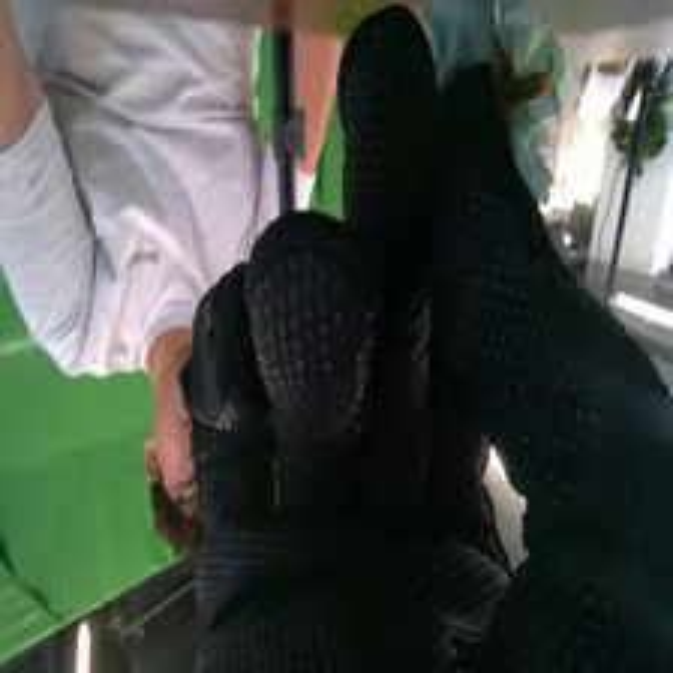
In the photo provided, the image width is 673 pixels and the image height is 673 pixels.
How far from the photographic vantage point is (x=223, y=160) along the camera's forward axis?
2.081 ft

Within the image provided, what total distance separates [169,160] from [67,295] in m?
0.201

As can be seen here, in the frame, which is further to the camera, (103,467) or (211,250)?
(103,467)

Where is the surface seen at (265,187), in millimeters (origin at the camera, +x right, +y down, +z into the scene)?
(-151, -169, 696)

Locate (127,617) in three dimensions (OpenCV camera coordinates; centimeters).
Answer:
(-156.3, 117.5, 248.1)

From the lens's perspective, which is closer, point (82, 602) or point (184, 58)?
point (184, 58)

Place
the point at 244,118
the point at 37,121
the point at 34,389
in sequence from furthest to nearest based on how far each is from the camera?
the point at 34,389 > the point at 244,118 > the point at 37,121

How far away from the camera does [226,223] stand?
662mm

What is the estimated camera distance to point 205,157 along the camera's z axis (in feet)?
2.019

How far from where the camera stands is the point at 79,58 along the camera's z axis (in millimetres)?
509

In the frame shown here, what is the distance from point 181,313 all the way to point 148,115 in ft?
0.672

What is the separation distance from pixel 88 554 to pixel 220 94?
3.733ft

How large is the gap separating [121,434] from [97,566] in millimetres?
307

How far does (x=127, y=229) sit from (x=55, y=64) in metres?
0.159

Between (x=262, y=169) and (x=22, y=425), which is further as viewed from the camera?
(x=22, y=425)

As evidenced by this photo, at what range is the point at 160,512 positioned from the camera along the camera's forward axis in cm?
69.1

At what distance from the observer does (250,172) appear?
2.211 feet

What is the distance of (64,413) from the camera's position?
3.529 ft

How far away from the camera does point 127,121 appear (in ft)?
1.802

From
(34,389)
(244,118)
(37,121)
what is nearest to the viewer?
(37,121)

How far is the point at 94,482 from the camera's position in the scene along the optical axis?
46.00 inches

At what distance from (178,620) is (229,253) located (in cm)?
245.5

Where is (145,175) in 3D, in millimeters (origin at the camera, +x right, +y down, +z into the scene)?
(-329, -151, 571)
